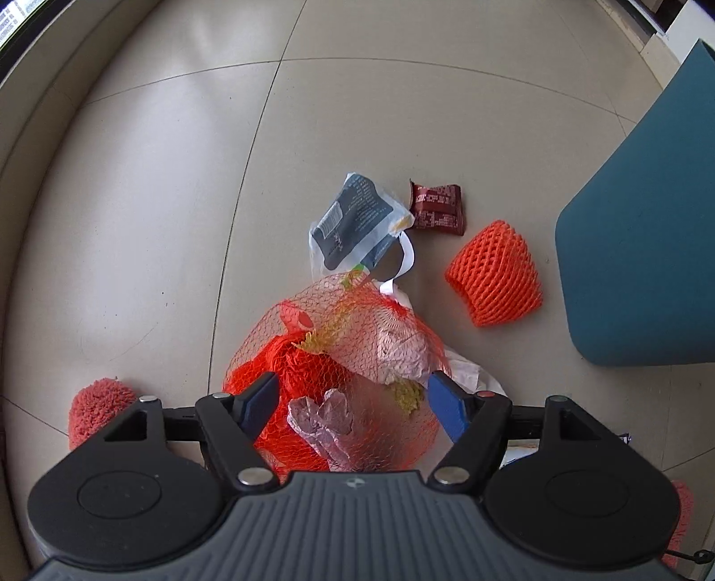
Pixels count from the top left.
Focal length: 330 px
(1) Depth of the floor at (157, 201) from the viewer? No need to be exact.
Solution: 35 centimetres
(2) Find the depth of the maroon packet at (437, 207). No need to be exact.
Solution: 32 centimetres
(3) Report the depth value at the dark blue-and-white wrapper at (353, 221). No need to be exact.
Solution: 29 centimetres
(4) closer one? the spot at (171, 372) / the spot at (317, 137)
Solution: The spot at (171, 372)
